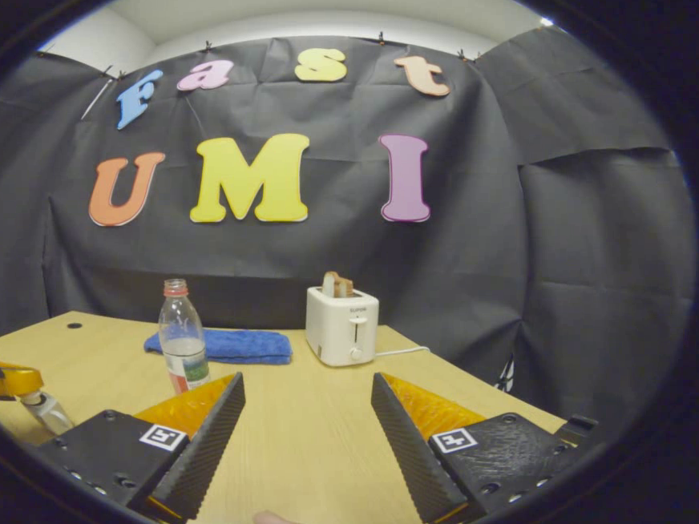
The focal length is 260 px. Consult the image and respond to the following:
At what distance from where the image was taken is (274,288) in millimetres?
693

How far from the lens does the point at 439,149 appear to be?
715 millimetres

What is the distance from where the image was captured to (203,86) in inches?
25.18

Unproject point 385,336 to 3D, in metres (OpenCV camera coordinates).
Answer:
(0.110, 0.242, 0.712)

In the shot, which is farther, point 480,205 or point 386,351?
point 480,205

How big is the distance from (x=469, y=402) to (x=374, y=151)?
75.6 centimetres

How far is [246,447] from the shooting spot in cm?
22.4

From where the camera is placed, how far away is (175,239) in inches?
24.79

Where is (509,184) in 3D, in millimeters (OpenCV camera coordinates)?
(559, -295, 716)

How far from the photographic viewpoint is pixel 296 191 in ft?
2.28

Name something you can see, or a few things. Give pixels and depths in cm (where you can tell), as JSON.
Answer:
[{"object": "small clear vessel", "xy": [45, 411]}, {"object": "bottle", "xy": [183, 340], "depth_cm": 24.3}]

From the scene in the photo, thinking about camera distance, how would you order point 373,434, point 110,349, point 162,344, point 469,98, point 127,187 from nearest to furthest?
point 162,344
point 373,434
point 110,349
point 127,187
point 469,98

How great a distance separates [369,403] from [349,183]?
62.4 centimetres

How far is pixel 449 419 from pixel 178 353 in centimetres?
29.6

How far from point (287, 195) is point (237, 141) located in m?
0.28

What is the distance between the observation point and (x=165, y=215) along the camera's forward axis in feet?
2.05

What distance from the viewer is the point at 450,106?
70.2 cm
